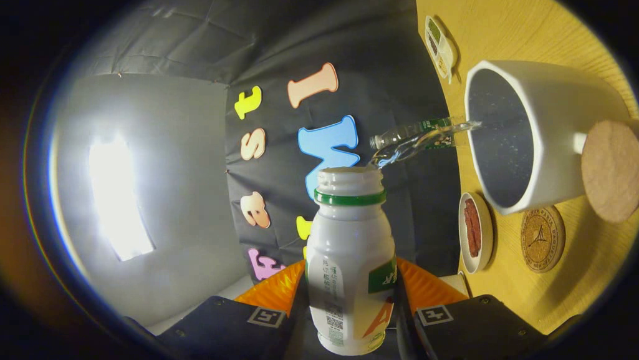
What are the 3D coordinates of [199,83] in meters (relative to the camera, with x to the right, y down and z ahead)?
(-0.983, -0.839, 1.226)

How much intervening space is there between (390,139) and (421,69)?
1.677 ft

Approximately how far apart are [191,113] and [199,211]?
0.840 meters

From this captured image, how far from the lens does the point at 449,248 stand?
59.4 centimetres

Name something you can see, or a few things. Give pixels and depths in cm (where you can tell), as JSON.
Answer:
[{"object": "bottle", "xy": [348, 257], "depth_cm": 9.0}, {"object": "cup", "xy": [535, 133]}, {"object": "small divided tray", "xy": [440, 45], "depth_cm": 31.9}, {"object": "clear stream", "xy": [423, 139]}, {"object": "tabletop", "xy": [510, 8]}]

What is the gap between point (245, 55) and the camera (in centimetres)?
84.6

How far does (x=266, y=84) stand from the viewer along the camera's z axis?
1011 millimetres

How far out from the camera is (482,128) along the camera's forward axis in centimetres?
8.7

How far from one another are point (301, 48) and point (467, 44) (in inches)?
32.76

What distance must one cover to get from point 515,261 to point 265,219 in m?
1.128

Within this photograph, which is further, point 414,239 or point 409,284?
point 414,239

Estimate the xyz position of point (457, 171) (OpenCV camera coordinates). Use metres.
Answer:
(0.458, -0.033, 0.570)

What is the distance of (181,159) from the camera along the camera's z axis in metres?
1.240

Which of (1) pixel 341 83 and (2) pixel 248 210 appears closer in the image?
(1) pixel 341 83

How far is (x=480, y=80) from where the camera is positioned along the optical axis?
73 millimetres

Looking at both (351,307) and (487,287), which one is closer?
(351,307)

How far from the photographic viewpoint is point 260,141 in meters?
1.084

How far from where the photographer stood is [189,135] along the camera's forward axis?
126.5 centimetres
